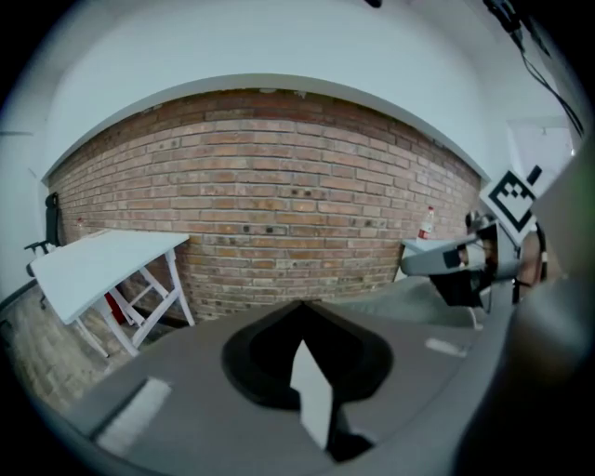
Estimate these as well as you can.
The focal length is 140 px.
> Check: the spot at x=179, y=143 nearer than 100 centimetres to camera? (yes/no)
Yes.
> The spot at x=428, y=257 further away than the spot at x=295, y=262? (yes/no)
No.
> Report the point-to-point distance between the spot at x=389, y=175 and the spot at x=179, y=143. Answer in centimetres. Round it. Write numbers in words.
One hundred six centimetres.
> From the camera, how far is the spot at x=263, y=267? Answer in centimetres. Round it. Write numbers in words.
Sixty-nine centimetres.
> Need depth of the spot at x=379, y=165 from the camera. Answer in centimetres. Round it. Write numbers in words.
Sixty-two centimetres.
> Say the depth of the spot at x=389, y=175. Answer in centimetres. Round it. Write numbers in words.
Sixty-four centimetres.
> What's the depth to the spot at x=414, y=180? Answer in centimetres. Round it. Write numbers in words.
Sixty-seven centimetres.
